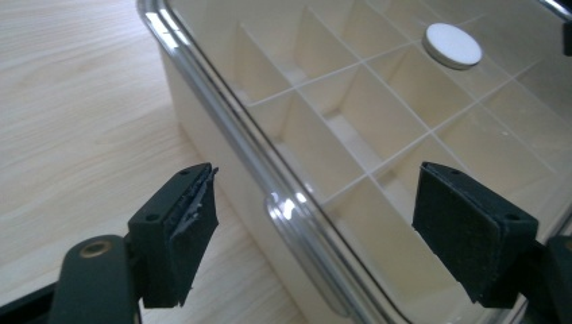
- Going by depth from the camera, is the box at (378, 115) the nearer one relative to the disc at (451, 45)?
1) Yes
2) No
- 2)
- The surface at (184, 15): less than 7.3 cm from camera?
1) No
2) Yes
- 1)
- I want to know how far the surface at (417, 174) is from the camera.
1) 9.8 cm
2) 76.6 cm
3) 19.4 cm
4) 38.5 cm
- 3)
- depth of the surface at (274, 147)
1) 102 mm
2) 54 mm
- 1)
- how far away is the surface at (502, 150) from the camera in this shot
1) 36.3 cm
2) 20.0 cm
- 2)
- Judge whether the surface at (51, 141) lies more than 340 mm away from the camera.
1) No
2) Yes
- 1)
